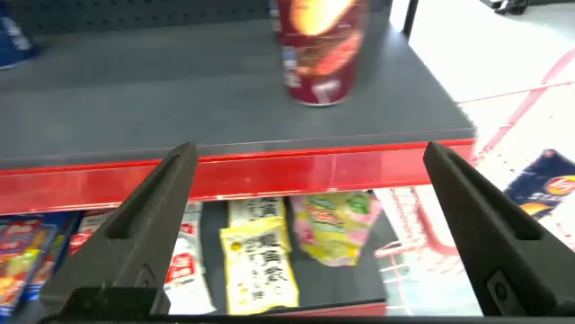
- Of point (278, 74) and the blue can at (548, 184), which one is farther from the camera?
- The blue can at (548, 184).
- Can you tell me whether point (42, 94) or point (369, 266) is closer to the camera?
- Point (42, 94).
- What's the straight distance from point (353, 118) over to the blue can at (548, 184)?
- 37.4 centimeters.
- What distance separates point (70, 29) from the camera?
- 43.3 centimeters.
